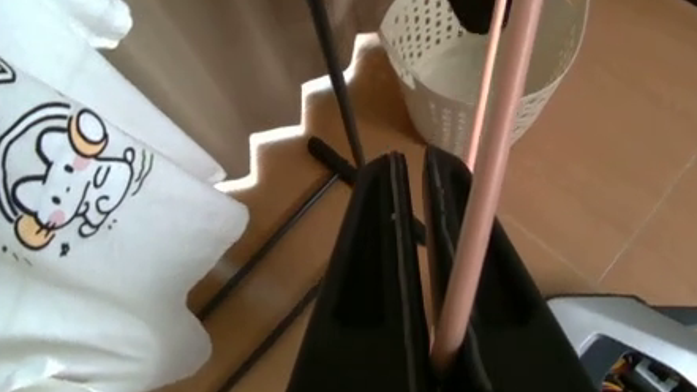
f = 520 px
Pick the nearer of the spot at pixel (670, 204) and the spot at pixel (114, 353).
the spot at pixel (114, 353)

Tell me whether the spot at pixel (307, 136) is closer to the camera than the spot at pixel (113, 233). Reply YES or NO.
NO

Estimate the true distance between the spot at pixel (56, 154) and the spot at pixel (113, 233).
14.7 centimeters

What's the distance to the spot at pixel (626, 217) from the camera position?
117.5 centimeters

Tell me whether the spot at pixel (150, 346) is closer to the camera than the spot at pixel (56, 154). Reply YES or NO.
NO

Distance between the spot at pixel (626, 217) and the spot at pixel (114, 353) please
109.5 centimeters

What distance separates the spot at pixel (670, 204) from the spot at pixel (150, 346)?
114.2 centimeters

